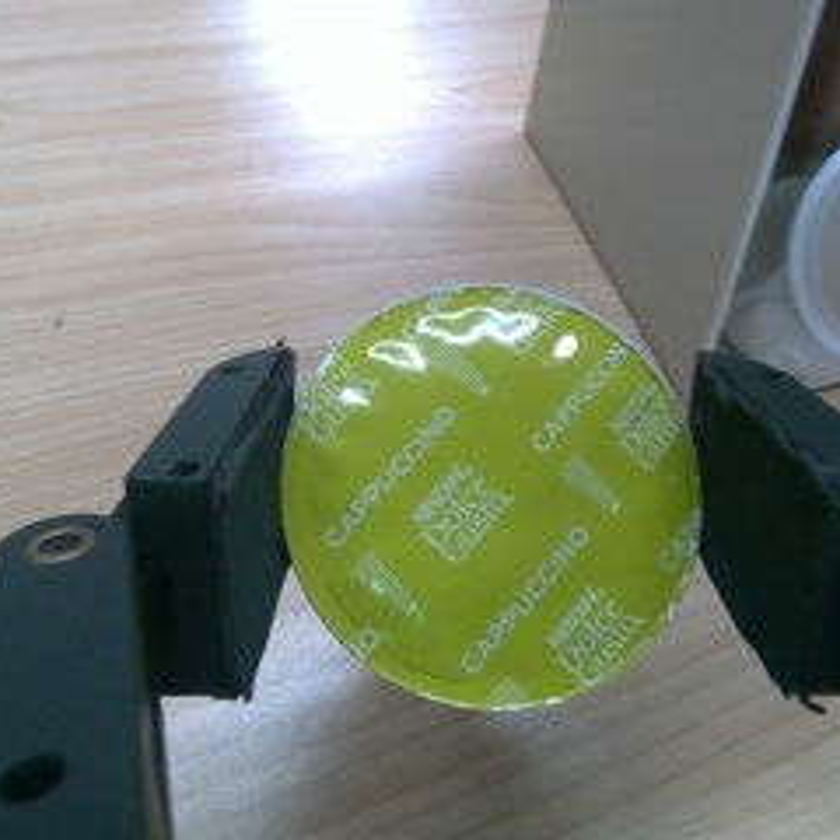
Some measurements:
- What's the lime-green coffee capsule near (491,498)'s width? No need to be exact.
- Approximately 0.05 m.
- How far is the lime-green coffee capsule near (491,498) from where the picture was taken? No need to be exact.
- Approximately 0.08 m.
